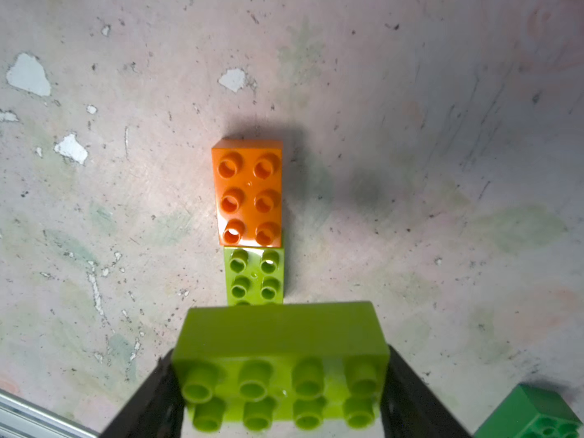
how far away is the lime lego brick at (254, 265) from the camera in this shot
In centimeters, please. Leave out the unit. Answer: 14.5
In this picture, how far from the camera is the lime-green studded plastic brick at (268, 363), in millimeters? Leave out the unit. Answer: 80
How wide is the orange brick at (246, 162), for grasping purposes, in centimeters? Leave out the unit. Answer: 3.1
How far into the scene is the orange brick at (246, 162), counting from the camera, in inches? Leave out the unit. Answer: 5.0
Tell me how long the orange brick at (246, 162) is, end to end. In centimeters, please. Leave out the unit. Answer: 4.8
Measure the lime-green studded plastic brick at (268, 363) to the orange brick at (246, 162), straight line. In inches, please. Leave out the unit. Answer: 3.0
